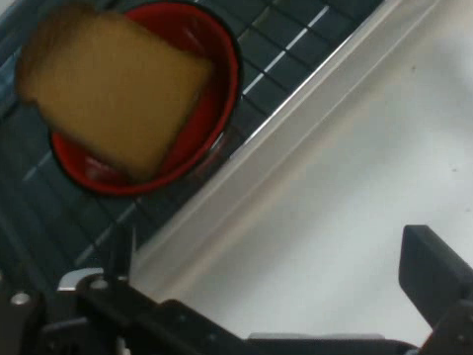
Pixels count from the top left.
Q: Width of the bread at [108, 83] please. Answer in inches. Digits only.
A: 5.0
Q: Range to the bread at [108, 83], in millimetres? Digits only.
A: 431
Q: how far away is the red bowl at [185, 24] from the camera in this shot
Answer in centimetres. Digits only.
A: 43.6
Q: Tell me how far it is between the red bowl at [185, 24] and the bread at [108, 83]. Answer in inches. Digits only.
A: 2.8
